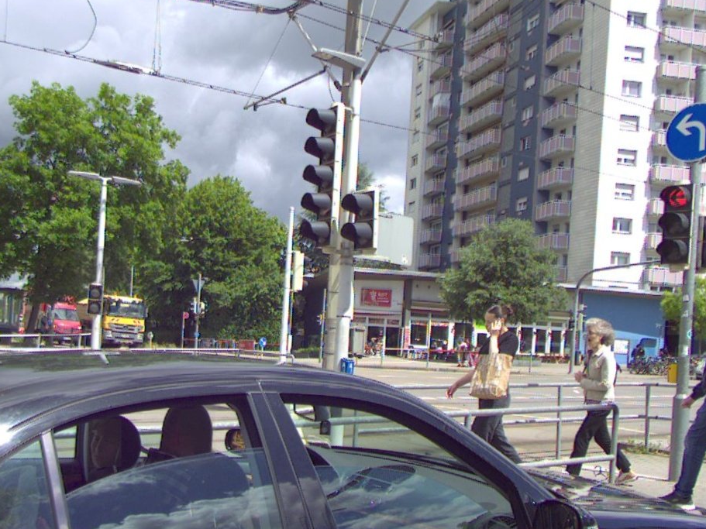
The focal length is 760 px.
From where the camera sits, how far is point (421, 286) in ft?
199

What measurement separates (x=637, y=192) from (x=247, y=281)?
3434cm

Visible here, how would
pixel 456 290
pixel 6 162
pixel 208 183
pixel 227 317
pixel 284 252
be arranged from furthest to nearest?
1. pixel 208 183
2. pixel 227 317
3. pixel 456 290
4. pixel 6 162
5. pixel 284 252

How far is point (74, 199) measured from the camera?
28726 mm

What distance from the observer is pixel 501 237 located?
172 ft

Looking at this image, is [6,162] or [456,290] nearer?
[6,162]

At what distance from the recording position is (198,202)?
63.6m

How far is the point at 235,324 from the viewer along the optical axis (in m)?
59.2

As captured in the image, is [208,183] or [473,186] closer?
[208,183]

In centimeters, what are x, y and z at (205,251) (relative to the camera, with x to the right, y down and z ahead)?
(-1196, -109, 6130)

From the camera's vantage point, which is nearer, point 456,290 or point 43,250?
point 43,250

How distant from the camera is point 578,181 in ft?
234

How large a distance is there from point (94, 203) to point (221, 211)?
36054 mm

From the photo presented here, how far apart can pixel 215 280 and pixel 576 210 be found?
105 ft

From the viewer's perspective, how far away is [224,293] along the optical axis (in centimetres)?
5897

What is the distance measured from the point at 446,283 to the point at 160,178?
25422 mm

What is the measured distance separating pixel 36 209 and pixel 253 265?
32939 mm

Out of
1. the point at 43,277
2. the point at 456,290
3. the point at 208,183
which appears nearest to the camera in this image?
the point at 43,277

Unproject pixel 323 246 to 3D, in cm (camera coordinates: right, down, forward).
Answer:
(-32, -16, 776)

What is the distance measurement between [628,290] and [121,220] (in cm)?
4754

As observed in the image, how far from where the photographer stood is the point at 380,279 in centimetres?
6060

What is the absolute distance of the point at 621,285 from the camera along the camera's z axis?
211ft

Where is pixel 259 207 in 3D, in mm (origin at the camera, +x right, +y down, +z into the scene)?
(-8286, -4780, 66802)
